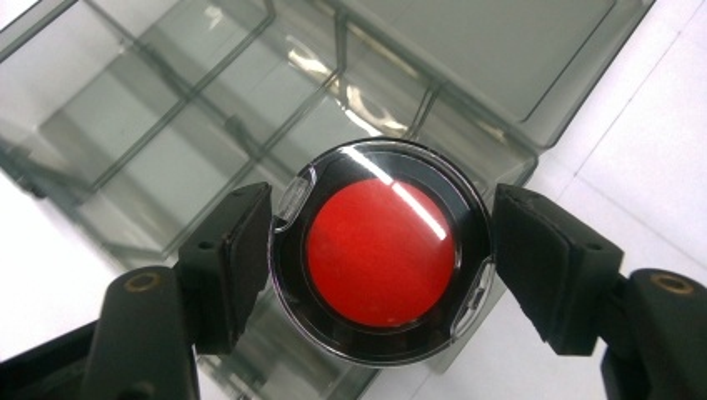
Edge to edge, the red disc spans 0.037 metres.
